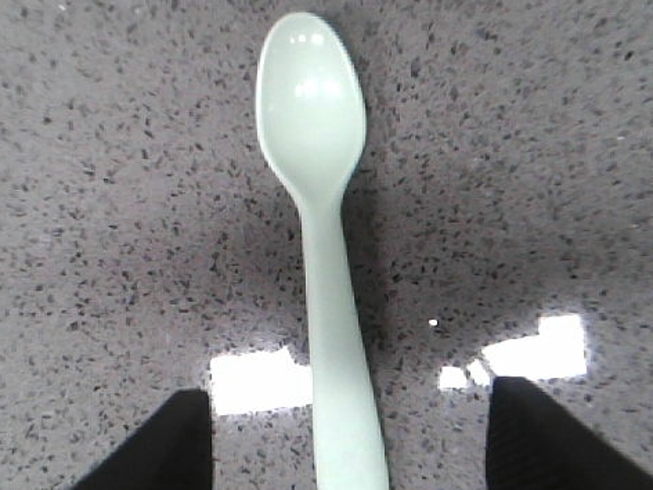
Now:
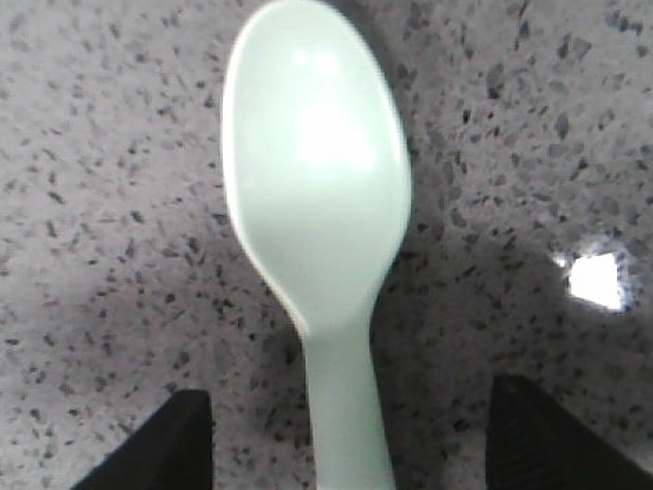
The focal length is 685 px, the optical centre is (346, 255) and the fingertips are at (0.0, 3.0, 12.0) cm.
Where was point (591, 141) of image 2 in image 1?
[470, 102]
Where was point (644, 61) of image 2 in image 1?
[498, 56]
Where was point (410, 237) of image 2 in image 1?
[365, 159]
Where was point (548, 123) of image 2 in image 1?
[446, 92]
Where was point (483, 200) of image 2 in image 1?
[409, 136]
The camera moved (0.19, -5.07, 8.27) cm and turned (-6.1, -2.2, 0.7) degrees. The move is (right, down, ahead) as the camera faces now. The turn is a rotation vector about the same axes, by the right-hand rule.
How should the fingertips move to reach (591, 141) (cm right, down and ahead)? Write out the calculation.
Same point in image 1: (470, 102)
Lens distortion: small
With the camera's turn undone = (470, 102) rotated by (6.1, 2.2, -0.7) degrees = (499, 20)
Disparity in y = 20 - 141 = -121 px
Pixels from centre = 20 - 255 = -235 px
Depth = (focal length · move down - pixels from centre · move ahead) / disparity = (685 · (-5.07) - (-235) · 8.27) / (-121) = (-3472.95 - (-1943.45)) / (-121) = -1529.5 / (-121) = 12.6 cm
Right of the camera = (x - centre x) · depth / focal length = (591 - 346) · 12.6 / 685 = 4.5 cm
Down from the camera = (y - centre y) · depth / focal length = (141 - 255) · 12.6 / 685 = -2.1 cm
Offset = (right, down, depth) - fingertips = (4.5, -2.1, 12.6) - (0.0, 3.0, 12.0) = (4.5, -5.1, 0.6) cm
If I closed now, would that point be between the fingertips? no
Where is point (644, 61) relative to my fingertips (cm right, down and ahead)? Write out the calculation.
Same point in image 1: (498, 56)
Lens distortion: small
With the camera's turn undone = (498, 56) rotated by (6.1, 2.2, -0.7) degrees = (529, -30)
Disparity in x = 529 - 644 = -115 px
Pixels from centre = 529 - 346 = 183 px
Depth = (focal length · move right - pixels from centre · move ahead) / disparity = (685 · 0.19 - 183 · 8.27) / (-115) = (130.15 - 1513.41) / (-115) = -1383.26 / (-115) = 12.0 cm
Right of the camera = (x - centre x) · depth / focal length = (644 - 346) · 12.0 / 685 = 5.2 cm
Down from the camera = (y - centre y) · depth / focal length = (61 - 255) · 12.0 / 685 = -3.4 cm
Offset = (right, down, depth) - fingertips = (5.2, -3.4, 12.0) - (0.0, 3.0, 12.0) = (5.2, -6.4, 0.0) cm
If I closed now, would that point be between the fingertips? no
